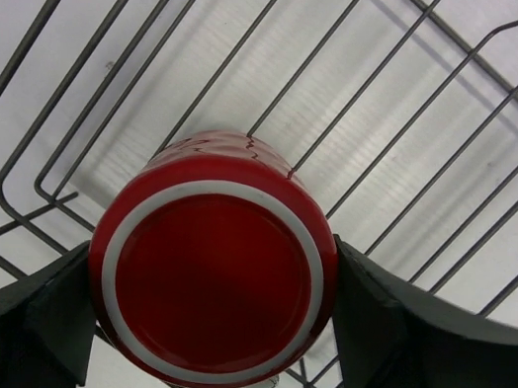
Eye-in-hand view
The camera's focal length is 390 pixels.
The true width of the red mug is three inches.
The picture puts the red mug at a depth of five inches.
